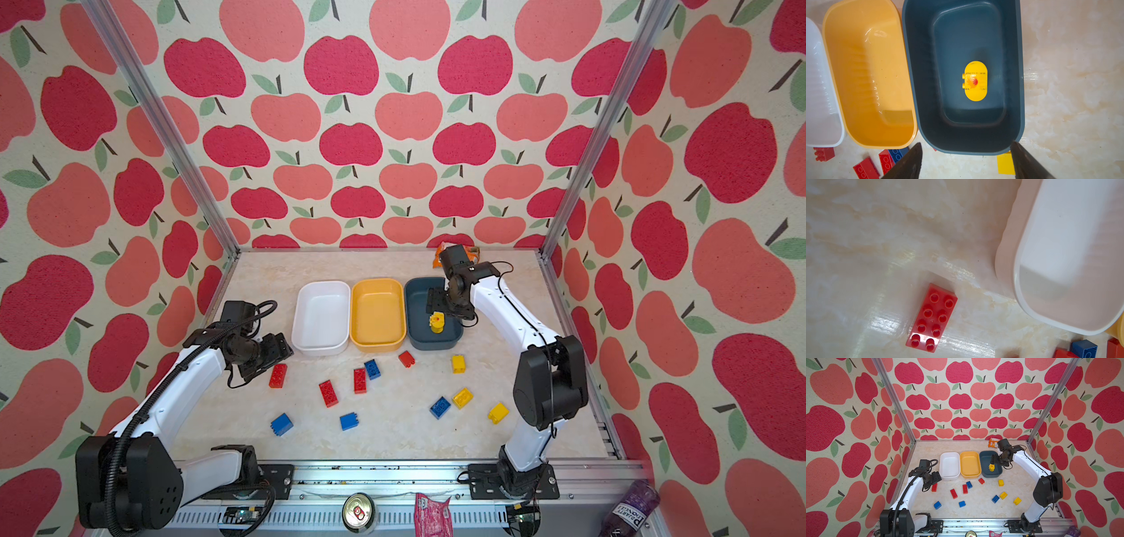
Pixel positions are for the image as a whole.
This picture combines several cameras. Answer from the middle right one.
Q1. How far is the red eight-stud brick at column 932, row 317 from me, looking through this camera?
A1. It's roughly 15.5 centimeters from the lens.

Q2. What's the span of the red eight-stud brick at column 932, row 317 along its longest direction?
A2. close to 6.6 centimeters

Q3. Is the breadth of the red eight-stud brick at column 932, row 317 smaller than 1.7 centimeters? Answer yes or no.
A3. no

